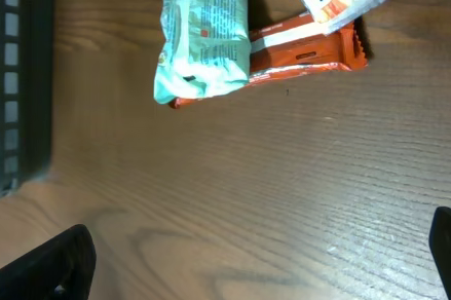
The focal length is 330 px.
If the orange snack packet seen at [295, 52] is handed over to where the pale green packet seen at [201, 72] sits, which way does it travel in the image, left or right?
left
Viewed in portrait after a clockwise quarter-turn, does the orange snack packet seen at [295, 52] lie toward the top or bottom?
bottom
